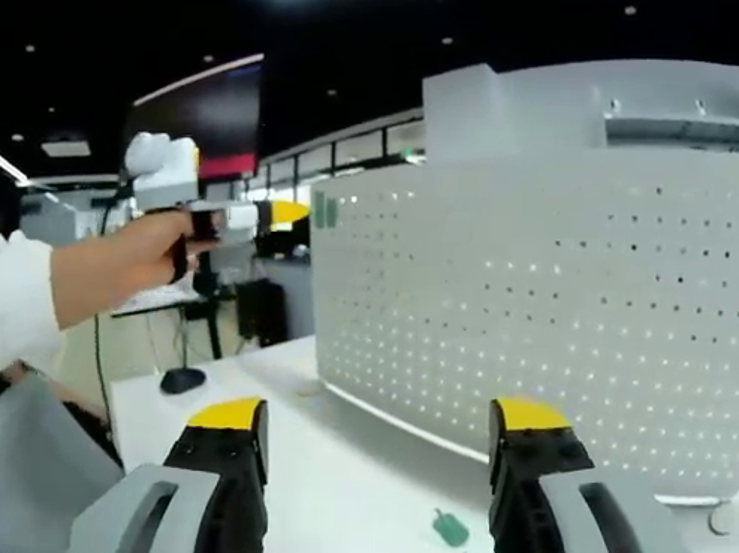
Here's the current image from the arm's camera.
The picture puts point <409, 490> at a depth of 30.4 cm.
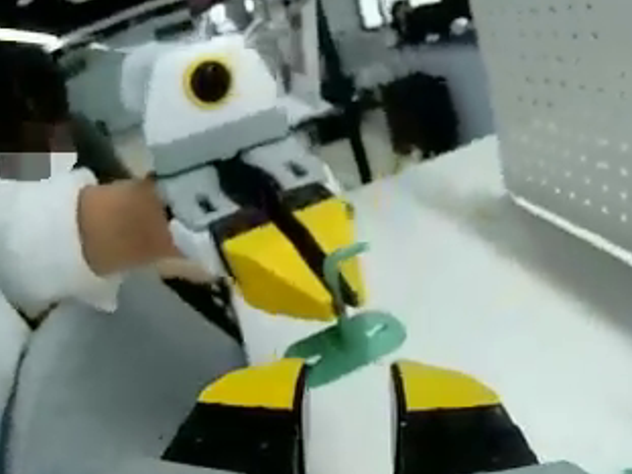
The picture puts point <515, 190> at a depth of 52.3 cm.
